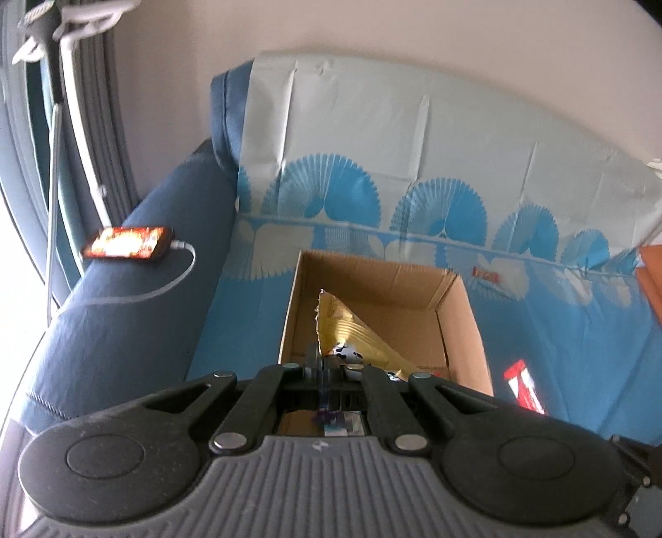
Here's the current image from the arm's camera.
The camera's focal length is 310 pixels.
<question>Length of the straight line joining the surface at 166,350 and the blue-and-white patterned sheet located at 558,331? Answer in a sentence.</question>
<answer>The real-world distance between the surface at 166,350 and the blue-and-white patterned sheet located at 558,331 is approximately 82.9 cm.</answer>
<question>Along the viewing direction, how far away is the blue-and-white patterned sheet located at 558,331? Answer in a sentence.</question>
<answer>From the viewpoint of this photo, the blue-and-white patterned sheet located at 558,331 is 58.8 cm away.</answer>
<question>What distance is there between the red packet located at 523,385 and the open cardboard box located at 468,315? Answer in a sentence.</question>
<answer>Going straight from the red packet located at 523,385 to the open cardboard box located at 468,315 covers 28.3 cm.</answer>
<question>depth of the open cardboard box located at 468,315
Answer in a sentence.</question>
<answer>In camera coordinates, the open cardboard box located at 468,315 has a depth of 45.8 cm.</answer>
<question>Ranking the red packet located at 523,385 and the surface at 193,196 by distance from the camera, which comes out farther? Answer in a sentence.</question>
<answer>Between the surface at 193,196 and the red packet located at 523,385, the one that lies farther from the camera is the surface at 193,196.</answer>
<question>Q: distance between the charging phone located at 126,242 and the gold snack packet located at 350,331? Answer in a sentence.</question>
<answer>From the charging phone located at 126,242 to the gold snack packet located at 350,331 it is 42.5 cm.</answer>
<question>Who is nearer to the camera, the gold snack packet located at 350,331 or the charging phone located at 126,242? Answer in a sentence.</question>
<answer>Comparing the gold snack packet located at 350,331 with the charging phone located at 126,242, the nearer to the camera is the gold snack packet.</answer>
